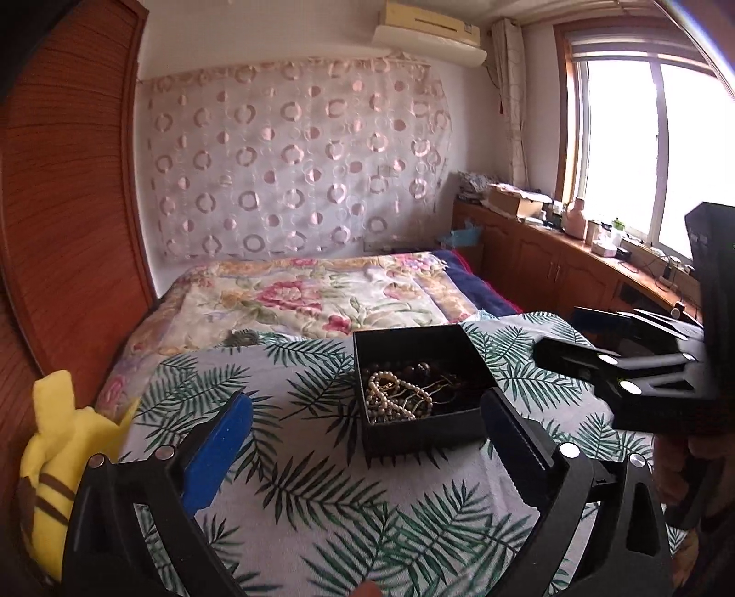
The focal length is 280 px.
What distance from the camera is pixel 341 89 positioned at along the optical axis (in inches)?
60.14

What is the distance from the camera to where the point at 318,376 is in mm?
331

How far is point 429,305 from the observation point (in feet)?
3.489

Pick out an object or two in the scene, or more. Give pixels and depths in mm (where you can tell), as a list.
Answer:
- yellow plush toy [59, 455]
- pearl strand [395, 395]
- floral bedspread [312, 294]: 1135 mm
- black open box [416, 381]: 290 mm

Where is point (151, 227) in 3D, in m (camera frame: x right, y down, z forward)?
(-1.646, -0.654, 1.621)

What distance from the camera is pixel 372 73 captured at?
149.8 centimetres

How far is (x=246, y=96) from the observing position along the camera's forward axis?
4.551 feet

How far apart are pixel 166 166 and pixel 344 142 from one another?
1.322 metres

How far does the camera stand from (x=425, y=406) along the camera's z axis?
0.264 m

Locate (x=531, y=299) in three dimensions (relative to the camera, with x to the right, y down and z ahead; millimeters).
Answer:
(999, -79, 1509)

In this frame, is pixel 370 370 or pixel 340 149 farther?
pixel 340 149

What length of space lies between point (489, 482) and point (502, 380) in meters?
0.148

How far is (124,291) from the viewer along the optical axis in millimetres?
805

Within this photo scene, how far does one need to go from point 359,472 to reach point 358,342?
14.1 centimetres

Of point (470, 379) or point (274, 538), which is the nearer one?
point (274, 538)

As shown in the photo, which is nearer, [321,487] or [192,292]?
[321,487]

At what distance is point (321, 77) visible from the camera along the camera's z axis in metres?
1.448

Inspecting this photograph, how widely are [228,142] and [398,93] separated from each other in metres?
1.269
